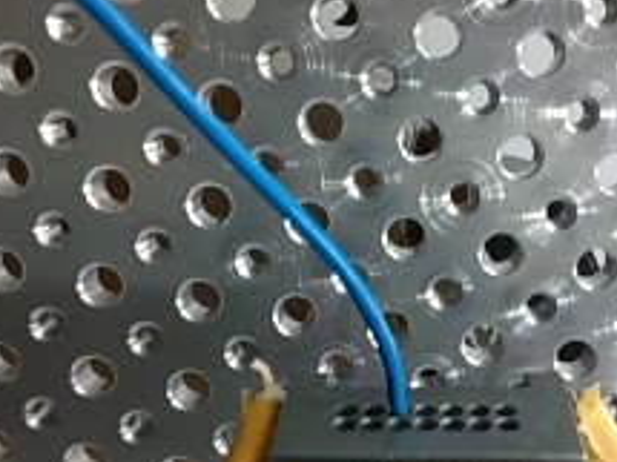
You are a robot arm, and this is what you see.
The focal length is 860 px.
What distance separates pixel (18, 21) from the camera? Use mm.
176 mm

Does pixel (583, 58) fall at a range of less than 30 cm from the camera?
yes

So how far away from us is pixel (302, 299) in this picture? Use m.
0.183 m

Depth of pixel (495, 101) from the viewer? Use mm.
170 mm

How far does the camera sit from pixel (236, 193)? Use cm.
17.8 cm

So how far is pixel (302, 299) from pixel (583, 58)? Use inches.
2.9 in

